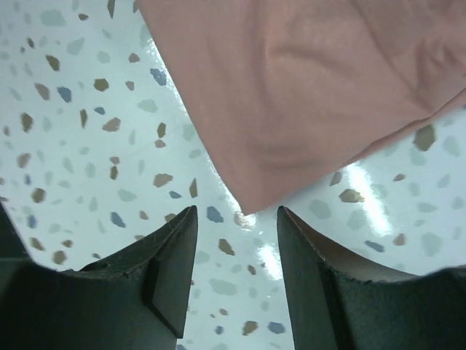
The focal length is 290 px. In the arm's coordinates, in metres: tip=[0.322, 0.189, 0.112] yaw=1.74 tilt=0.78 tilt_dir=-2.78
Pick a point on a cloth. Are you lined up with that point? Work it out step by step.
Cloth: pixel (295, 87)
Where the gripper would land if it went straight down: (256, 190)
Gap right in the picture ~ 0.028 m
Gap up in the picture ~ 0.081 m
Picture right, in the arm's axes = (cos(yaw), sin(yaw)) = (cos(1.74), sin(1.74)) = (-0.168, 0.986)
Picture up, in the arm's axes = (-sin(yaw), cos(yaw)) = (-0.986, -0.168)
Move = gap right * picture right + gap up * picture up = 0.028 * (-0.168, 0.986) + 0.081 * (-0.986, -0.168) = (-0.085, 0.014) m
Target = tip + move = (0.322, 0.189) + (-0.085, 0.014) = (0.237, 0.203) m
Length of the move = sqrt((-0.085)**2 + 0.014**2) = 0.086 m
Lined up (within 0.02 m)? 0.086 >= 0.02, so no
